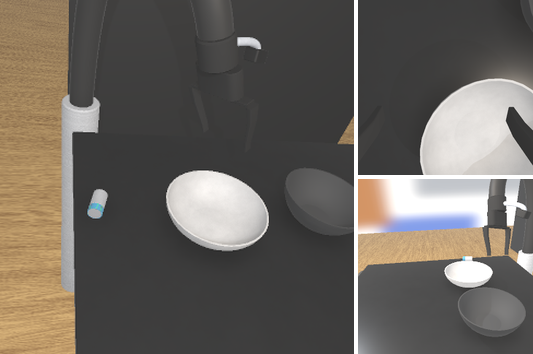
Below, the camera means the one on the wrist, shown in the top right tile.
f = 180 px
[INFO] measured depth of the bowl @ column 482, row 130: 29 cm
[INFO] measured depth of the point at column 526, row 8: 21 cm
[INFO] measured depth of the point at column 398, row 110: 26 cm
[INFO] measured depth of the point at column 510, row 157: 30 cm
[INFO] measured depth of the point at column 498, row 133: 30 cm
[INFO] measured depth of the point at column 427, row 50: 25 cm
